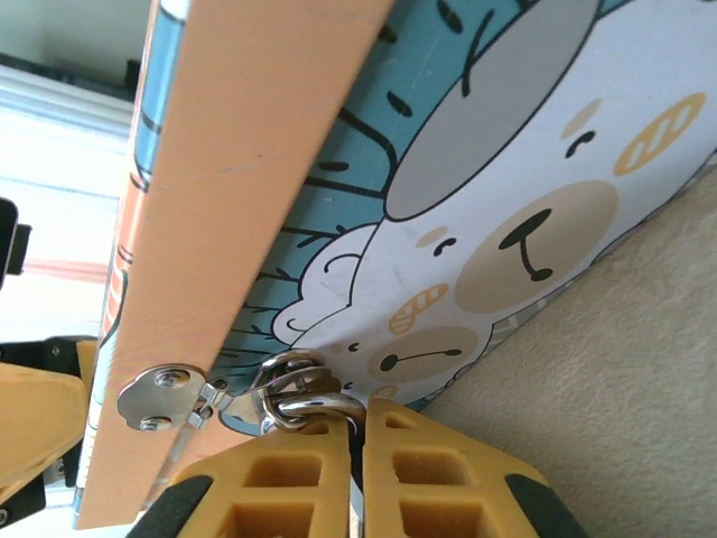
Point to the small silver hasp plate. (Use "not visible" if it's out of view.)

(160, 396)

